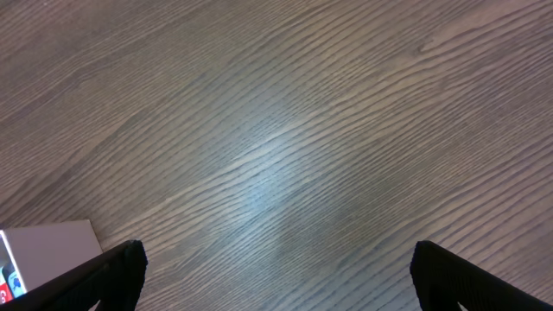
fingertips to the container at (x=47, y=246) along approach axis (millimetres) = 139
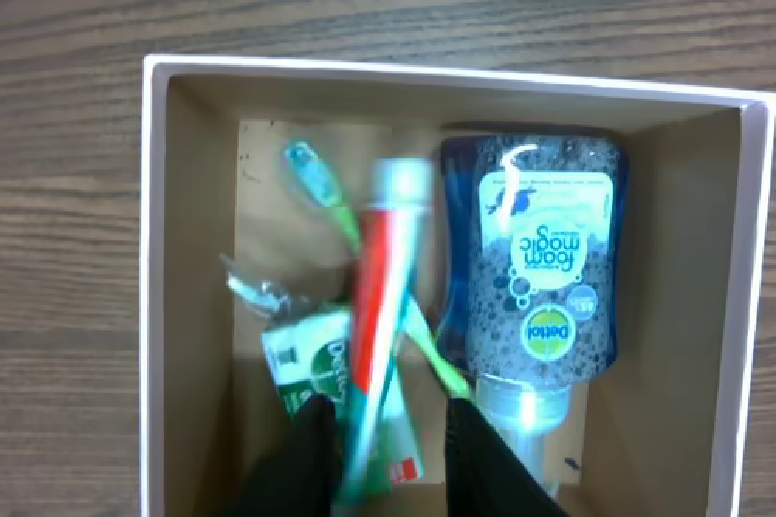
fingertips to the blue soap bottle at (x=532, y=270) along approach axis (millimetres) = 106
